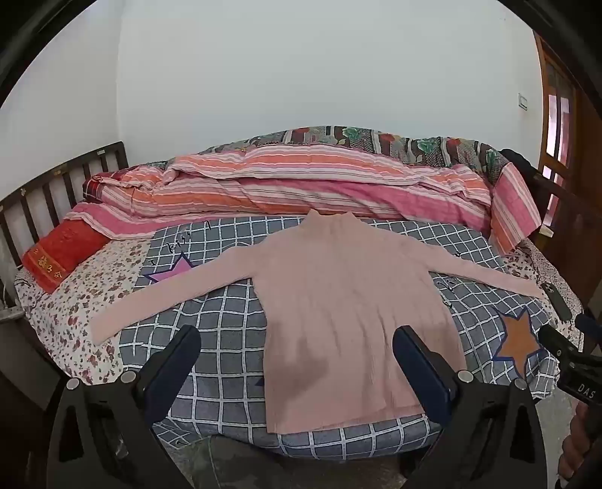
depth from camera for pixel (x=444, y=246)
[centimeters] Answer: 55.1 centimetres
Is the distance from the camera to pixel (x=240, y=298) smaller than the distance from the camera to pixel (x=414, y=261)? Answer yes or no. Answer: Yes
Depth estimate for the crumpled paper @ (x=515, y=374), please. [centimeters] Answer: Not in this picture
